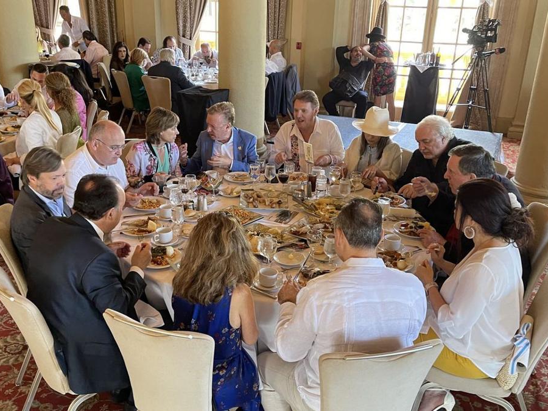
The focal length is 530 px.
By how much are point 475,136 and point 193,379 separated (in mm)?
6636

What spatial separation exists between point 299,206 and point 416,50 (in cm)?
711

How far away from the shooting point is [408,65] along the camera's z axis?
28.9ft

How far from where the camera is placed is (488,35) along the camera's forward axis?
763 cm

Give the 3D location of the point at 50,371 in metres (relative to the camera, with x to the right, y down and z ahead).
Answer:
(-0.90, 0.66, 2.10)

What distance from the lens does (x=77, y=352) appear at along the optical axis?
2.13m

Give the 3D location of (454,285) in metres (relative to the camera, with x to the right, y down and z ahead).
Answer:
(0.72, 0.32, 2.12)

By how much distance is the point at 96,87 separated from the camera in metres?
9.39

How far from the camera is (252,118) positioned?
5232 mm

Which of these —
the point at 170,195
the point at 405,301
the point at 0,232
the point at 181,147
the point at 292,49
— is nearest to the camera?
the point at 405,301

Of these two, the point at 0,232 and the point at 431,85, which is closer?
the point at 0,232

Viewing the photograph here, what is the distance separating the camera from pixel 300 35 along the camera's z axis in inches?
383

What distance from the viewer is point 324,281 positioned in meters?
1.82

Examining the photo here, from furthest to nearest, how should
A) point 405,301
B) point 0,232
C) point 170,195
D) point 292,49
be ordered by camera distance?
point 292,49
point 170,195
point 0,232
point 405,301

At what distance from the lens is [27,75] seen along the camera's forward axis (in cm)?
679

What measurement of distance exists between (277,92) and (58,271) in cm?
681

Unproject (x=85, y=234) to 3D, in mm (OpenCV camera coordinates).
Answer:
(-747, 116, 2080)

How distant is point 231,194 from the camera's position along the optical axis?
132 inches

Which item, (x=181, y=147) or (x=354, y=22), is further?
(x=354, y=22)

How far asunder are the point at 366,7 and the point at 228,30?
5104mm

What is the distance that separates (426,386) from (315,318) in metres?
0.82

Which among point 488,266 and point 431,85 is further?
point 431,85

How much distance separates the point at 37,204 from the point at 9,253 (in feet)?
0.89
